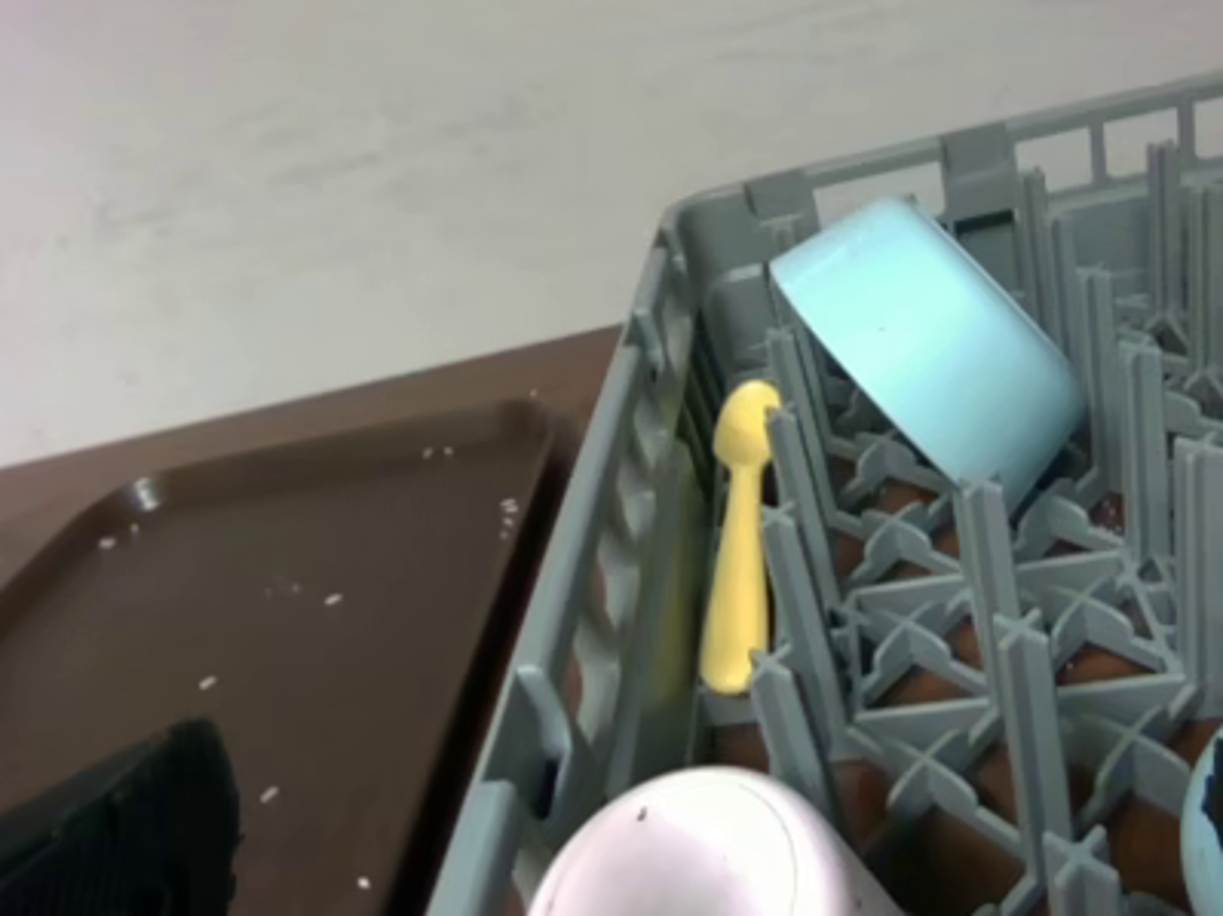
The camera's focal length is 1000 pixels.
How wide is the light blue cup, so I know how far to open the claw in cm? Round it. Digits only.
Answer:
5
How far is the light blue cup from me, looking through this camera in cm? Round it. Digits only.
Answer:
30
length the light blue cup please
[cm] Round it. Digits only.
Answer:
10
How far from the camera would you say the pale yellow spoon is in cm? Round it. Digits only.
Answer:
34
